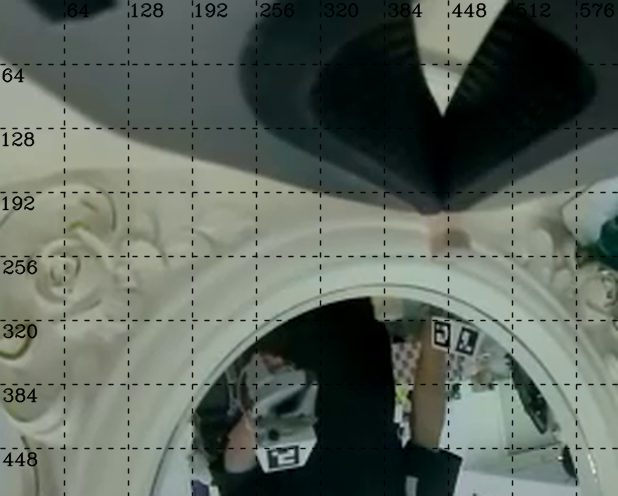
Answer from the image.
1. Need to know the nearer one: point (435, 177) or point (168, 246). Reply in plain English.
The nearer one is point (435, 177).
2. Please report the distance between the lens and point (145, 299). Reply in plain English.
25.7 cm, roughly.
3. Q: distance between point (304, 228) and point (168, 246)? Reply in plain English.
About 10.1 cm apart.
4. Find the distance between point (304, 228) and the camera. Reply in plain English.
I'd say 28.8 cm.
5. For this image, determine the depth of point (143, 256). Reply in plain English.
Somewhere near 27.5 cm.
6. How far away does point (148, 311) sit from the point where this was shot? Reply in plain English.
25.1 cm or so.
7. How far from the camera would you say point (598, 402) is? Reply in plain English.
Close to 23.9 cm.
